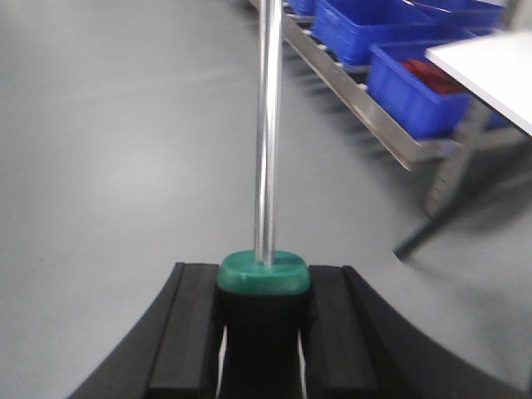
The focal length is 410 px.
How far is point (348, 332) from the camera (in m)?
0.09
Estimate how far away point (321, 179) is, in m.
1.73
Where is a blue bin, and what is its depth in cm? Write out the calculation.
Position in the image: (347, 25)
Opposite edges: (312, 32), (434, 32)
Size in the image = 434 - 312 = 122 px
True size ≈ 49.7 cm
Depth = focal length × true size / size in the image = 410 × 49.7 / 122 = 167.0 cm
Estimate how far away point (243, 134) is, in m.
1.93
